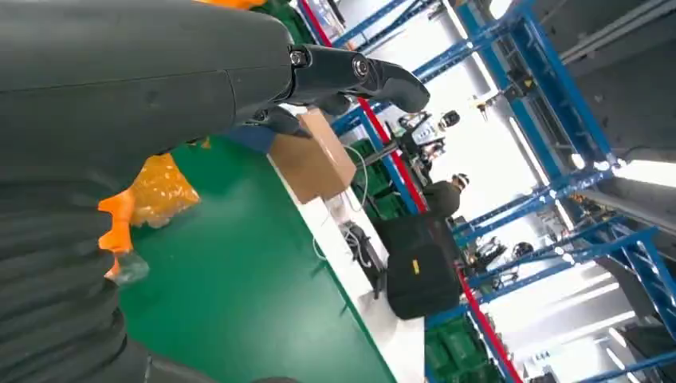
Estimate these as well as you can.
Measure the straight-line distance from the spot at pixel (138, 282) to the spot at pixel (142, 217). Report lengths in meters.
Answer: 0.070
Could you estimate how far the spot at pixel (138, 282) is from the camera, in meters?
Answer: 0.358
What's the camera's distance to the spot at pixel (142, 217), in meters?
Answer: 0.372
